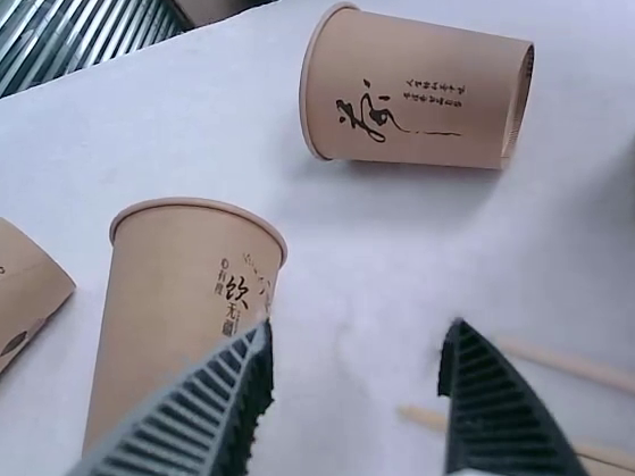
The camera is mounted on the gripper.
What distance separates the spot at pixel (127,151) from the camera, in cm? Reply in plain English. The spot at pixel (127,151) appears at a camera distance of 38.8 centimetres.
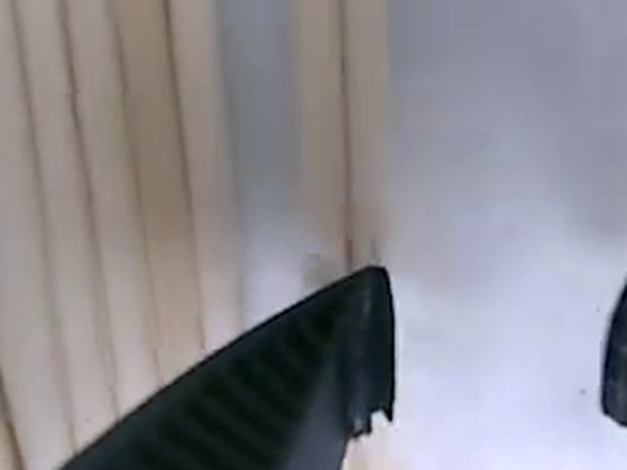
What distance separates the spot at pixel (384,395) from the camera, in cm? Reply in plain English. The spot at pixel (384,395) appears at a camera distance of 13.2 centimetres.
